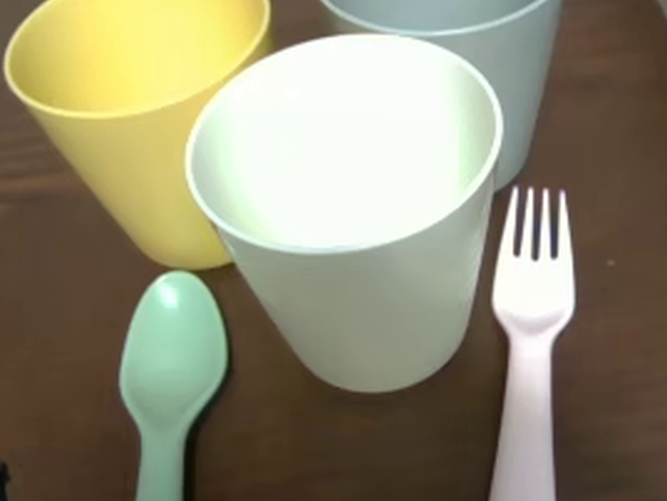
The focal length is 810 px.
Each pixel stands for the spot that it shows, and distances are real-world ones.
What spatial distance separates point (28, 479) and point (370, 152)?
140mm

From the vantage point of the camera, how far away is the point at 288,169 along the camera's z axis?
23.4 cm

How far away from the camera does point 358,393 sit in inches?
9.67

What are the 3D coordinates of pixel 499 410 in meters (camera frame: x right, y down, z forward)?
(0.049, 0.047, 0.235)

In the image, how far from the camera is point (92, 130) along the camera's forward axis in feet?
0.72

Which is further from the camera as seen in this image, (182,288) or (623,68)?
(623,68)

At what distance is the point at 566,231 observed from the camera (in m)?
0.27

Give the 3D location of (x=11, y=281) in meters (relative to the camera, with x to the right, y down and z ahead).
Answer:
(-0.115, 0.011, 0.297)

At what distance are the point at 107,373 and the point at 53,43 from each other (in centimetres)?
10.6

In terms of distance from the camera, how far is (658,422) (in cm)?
22.5

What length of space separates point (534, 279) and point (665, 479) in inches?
2.85

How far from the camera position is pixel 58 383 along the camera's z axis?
0.27 m

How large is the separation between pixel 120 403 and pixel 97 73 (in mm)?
107

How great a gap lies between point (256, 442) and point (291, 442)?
10mm

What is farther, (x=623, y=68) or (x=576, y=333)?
(x=623, y=68)

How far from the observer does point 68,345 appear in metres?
0.28

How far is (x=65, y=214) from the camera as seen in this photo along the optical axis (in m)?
0.31

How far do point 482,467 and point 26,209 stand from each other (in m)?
0.20

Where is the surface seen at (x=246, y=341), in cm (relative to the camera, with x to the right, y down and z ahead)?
(-2.8, 2.9, 26.4)

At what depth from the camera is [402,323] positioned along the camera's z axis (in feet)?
0.68

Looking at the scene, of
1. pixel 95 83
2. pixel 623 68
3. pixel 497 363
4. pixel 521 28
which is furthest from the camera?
pixel 623 68

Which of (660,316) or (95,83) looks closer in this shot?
(660,316)

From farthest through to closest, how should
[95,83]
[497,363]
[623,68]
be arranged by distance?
[623,68] → [95,83] → [497,363]
